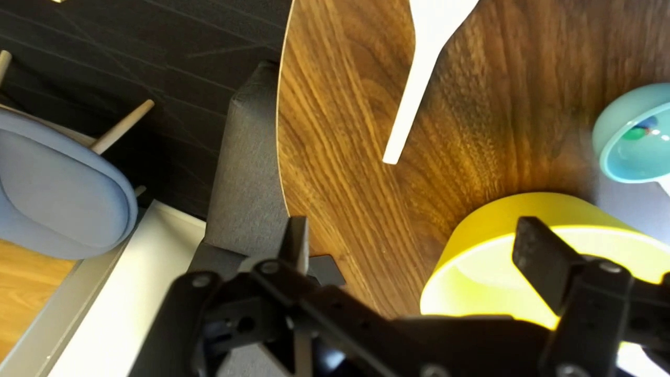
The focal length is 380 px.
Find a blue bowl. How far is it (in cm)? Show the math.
Position in the image: (634, 168)
Edge pixels: (631, 91), (631, 182)
Size in the image = 182 − 91 = 91 px
True size ≈ 5.7 cm
Distance from the camera = focal length × true size ÷ size in the image = 380 × 5.7 ÷ 91 = 23.8 cm
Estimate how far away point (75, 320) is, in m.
1.560
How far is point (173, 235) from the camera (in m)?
1.933
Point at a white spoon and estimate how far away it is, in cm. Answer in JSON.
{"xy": [438, 22], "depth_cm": 21.9}
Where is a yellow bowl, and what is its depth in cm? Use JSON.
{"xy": [478, 284], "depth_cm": 36.6}
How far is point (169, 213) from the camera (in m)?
2.001
